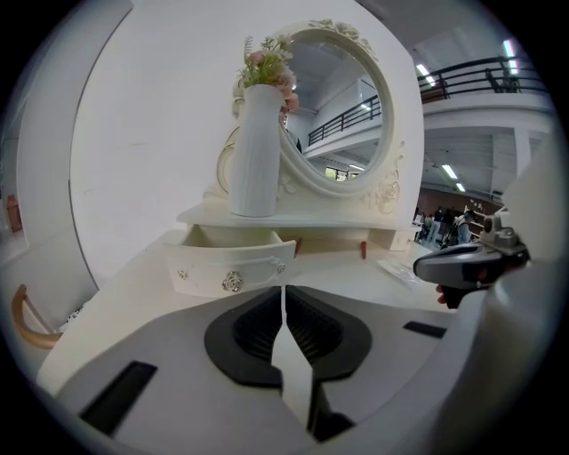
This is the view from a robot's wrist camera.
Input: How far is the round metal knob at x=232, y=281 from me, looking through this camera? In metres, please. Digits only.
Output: 0.156
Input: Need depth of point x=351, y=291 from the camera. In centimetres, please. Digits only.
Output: 20.2
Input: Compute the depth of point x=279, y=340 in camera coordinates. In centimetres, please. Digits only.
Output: 12.1
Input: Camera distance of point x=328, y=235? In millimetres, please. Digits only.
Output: 414
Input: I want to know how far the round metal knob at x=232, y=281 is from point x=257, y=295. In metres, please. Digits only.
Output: 0.081
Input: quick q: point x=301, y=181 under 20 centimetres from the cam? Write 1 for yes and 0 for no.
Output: 0
